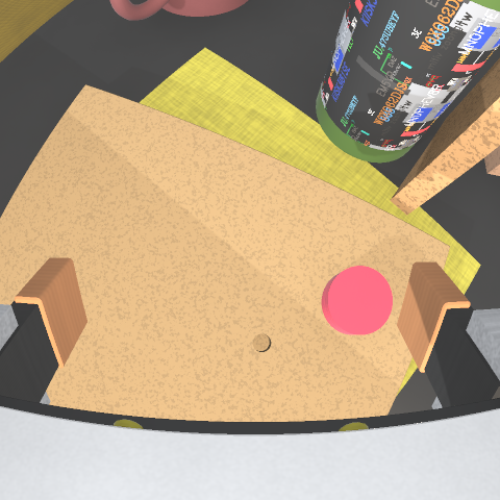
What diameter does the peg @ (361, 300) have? 29 millimeters
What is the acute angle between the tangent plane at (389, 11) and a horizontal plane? 90°
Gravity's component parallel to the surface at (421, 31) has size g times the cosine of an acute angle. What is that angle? 0°
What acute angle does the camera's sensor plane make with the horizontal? 13°
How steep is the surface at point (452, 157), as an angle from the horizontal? 90°
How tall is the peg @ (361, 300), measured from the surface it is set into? 12 millimeters
